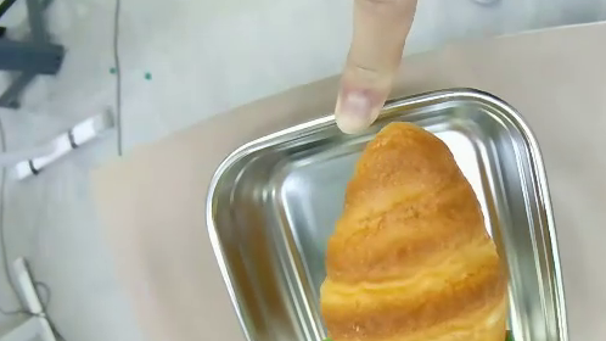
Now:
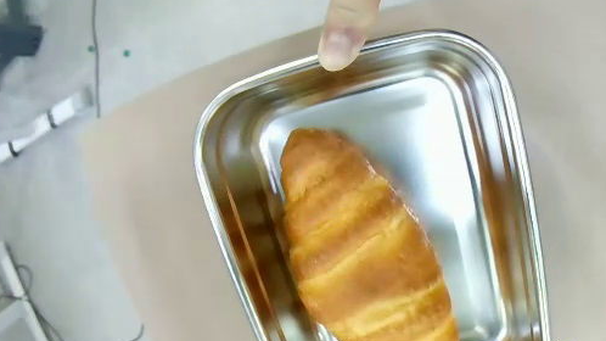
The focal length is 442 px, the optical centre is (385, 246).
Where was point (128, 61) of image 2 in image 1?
[149, 84]
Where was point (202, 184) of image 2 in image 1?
[217, 244]
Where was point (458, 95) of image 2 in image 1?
[482, 149]
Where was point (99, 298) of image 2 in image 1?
[116, 319]
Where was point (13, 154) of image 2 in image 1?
[34, 171]
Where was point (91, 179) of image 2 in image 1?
[106, 221]
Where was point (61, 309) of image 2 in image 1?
[78, 328]
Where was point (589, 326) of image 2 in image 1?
out of view
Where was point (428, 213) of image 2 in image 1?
hidden
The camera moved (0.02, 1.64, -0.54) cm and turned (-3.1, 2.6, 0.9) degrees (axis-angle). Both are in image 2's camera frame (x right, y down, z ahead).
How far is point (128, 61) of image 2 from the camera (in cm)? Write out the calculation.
Same point in image 1: (149, 84)
Lens distortion: too large to triangulate
Depth ≈ 101.0 cm
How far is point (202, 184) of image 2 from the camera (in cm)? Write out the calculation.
Same point in image 1: (217, 244)
Lens distortion: too large to triangulate
Depth ≈ 16.7 cm
